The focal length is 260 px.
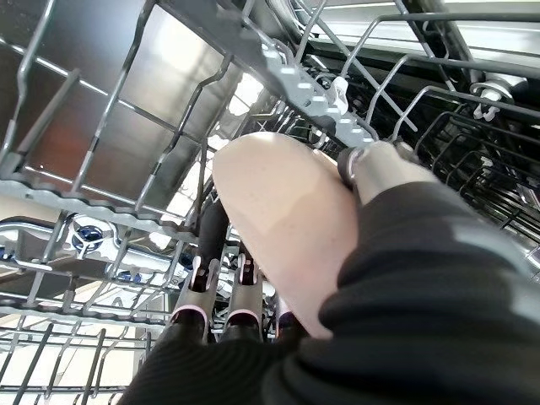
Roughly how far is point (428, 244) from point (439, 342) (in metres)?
0.017

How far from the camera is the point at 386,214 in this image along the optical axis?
6.1 cm

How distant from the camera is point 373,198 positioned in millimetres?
67

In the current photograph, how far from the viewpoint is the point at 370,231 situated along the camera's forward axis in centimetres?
6.2

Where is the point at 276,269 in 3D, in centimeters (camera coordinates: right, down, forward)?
(0.3, 1.8, 7.5)

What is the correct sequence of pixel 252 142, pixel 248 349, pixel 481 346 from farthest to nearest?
pixel 252 142 > pixel 248 349 > pixel 481 346

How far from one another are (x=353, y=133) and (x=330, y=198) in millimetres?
66

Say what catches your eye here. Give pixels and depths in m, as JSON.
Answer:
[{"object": "cream plate", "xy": [283, 228], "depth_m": 0.078}]

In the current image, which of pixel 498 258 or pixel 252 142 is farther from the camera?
pixel 252 142

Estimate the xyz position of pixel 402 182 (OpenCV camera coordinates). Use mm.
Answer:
(34, -6, 65)

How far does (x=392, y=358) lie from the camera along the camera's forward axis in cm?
4.4

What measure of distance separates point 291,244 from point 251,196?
2.2 cm

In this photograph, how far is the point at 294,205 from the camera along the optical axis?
0.080m

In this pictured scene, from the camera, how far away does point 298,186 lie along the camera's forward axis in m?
0.084

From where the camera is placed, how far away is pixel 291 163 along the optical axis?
3.54 inches

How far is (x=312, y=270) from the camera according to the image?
7.0 cm

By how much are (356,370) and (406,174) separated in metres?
0.047

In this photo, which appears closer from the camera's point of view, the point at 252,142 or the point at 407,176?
the point at 407,176
